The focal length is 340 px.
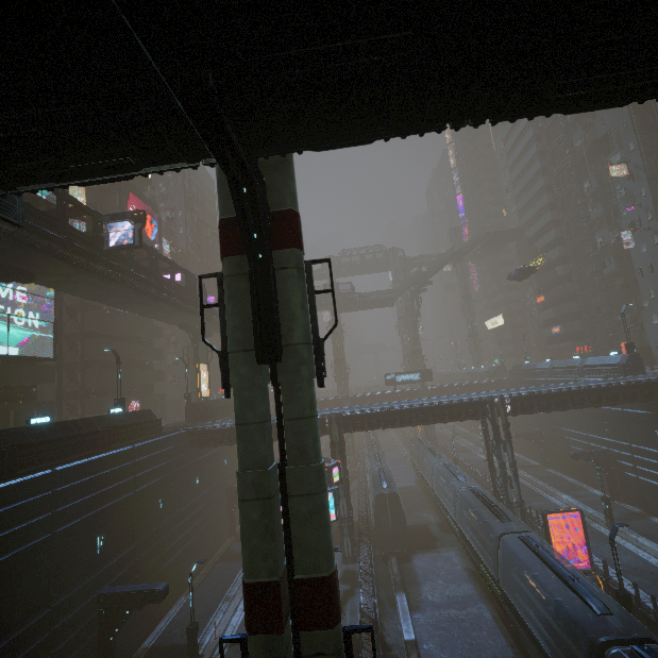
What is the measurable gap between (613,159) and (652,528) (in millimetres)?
43599

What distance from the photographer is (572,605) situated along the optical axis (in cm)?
1528

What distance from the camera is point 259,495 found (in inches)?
319

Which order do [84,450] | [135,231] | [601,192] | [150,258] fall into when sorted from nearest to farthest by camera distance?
[84,450], [135,231], [150,258], [601,192]

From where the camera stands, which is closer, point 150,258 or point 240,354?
point 240,354

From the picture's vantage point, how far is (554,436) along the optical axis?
1694 inches

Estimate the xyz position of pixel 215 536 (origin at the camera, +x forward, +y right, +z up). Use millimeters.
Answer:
(32448, -10914, -19862)

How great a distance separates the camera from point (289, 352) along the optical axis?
857cm

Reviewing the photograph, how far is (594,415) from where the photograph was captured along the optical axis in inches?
1395

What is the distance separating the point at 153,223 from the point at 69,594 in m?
40.7

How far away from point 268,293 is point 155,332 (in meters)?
42.8

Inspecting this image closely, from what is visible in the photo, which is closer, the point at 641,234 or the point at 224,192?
the point at 224,192

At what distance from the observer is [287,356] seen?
8550mm

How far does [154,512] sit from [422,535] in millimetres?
24295

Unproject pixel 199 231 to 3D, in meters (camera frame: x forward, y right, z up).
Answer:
(62.61, -23.74, 17.83)

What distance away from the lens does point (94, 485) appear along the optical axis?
18706 mm

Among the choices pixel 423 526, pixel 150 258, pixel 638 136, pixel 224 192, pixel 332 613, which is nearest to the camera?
pixel 332 613

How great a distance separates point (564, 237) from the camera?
5252 cm

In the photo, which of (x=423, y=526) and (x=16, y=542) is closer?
(x=16, y=542)

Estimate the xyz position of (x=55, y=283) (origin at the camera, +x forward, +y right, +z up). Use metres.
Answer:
(23.15, -18.43, 3.07)

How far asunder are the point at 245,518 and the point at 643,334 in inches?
2150

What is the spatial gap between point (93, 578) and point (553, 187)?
70.0 meters

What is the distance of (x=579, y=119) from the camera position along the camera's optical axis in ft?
163
